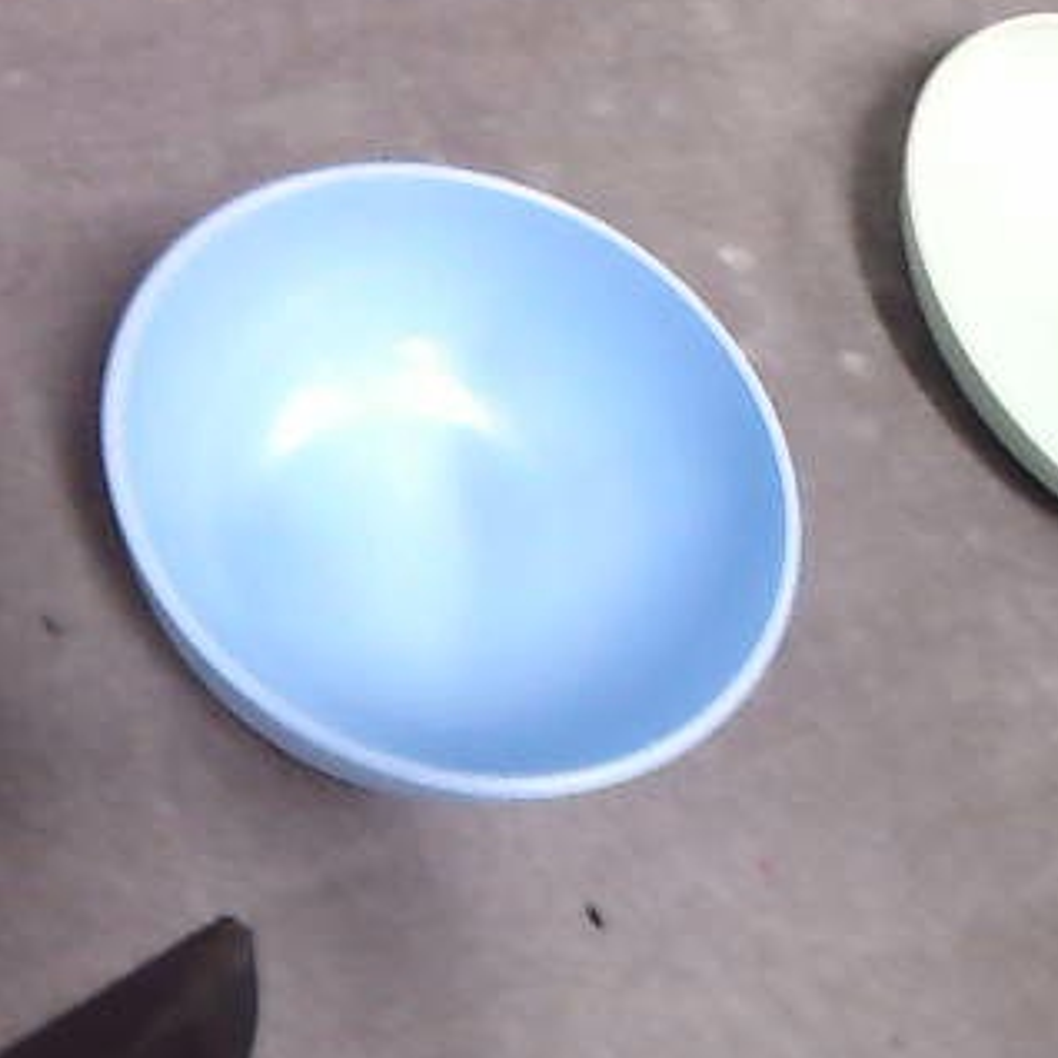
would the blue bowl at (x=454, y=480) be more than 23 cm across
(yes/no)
No.

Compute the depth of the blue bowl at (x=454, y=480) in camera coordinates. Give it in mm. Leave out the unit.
343

